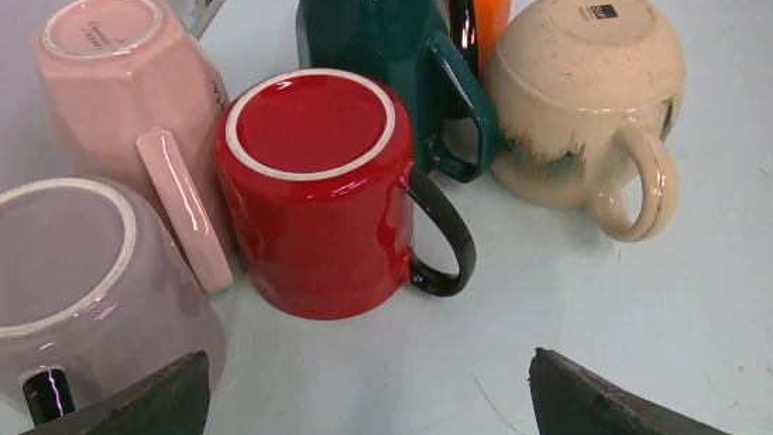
The correct sideways move for the gripper to line up with the pink mug @ (136, 93) is to the left.
Moving the teal mug @ (370, 14) over to the dark handle @ (48, 393) requires a horizontal shift in the frame to the left.
Which way the red mug @ (323, 181) moves to reach the pink mug @ (136, 93), left or right in the image: left.
Vertical direction in the photo, the dark handle @ (48, 393) to the teal mug @ (370, 14): up.
Toward the pink mug @ (136, 93), the teal mug @ (370, 14) must move in the image in this vertical direction: down.
